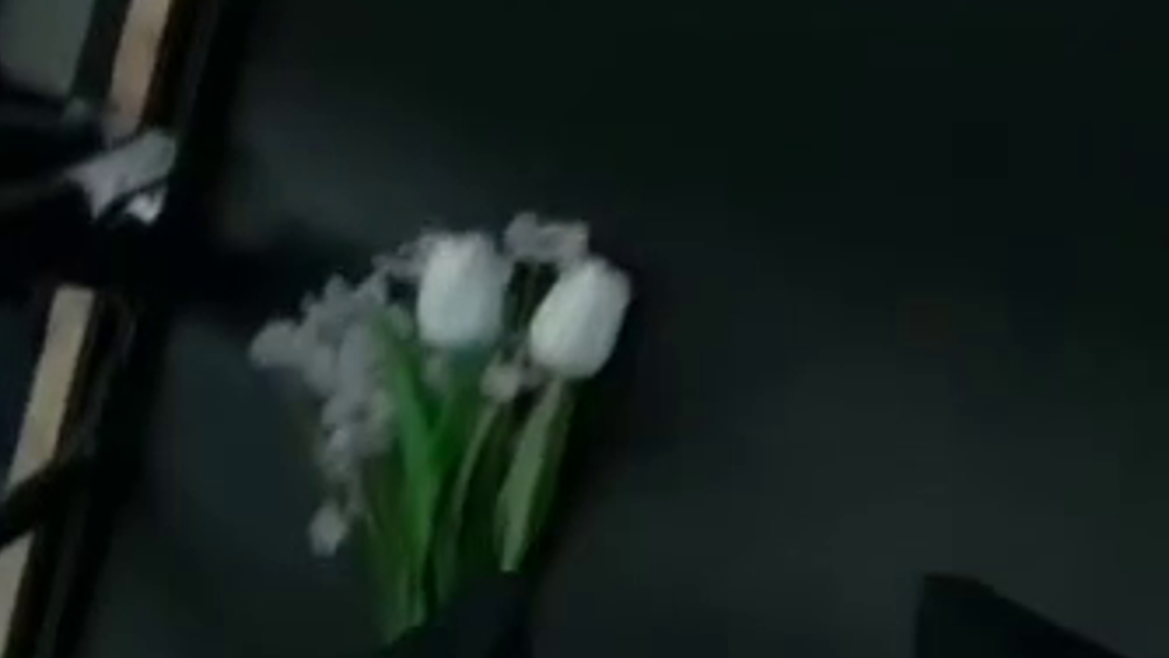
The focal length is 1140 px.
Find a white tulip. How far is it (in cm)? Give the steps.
Pixel: (589, 299)
Endpoints: (554, 374), (608, 264)
Size in the image = √((608 − 554)² + (374 − 264)²) = 123 px
Physical size ≈ 4.9 cm
Distance = focal length × physical size / size in the image = 1140 × 4.9 / 123 = 45.4 cm
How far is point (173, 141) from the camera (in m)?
0.73
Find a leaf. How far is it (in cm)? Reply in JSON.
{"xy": [533, 474], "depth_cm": 47.1}
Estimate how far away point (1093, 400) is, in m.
0.34
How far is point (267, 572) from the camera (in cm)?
63.5
